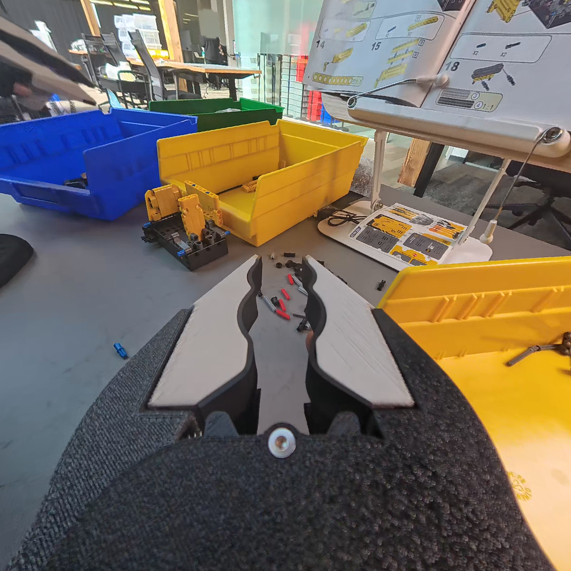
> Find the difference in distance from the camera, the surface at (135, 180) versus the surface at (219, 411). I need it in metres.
0.340
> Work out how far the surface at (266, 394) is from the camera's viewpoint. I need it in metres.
0.200
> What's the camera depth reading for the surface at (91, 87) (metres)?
0.344
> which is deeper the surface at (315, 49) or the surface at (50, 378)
surface at (315, 49)
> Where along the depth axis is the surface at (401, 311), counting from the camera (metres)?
0.182
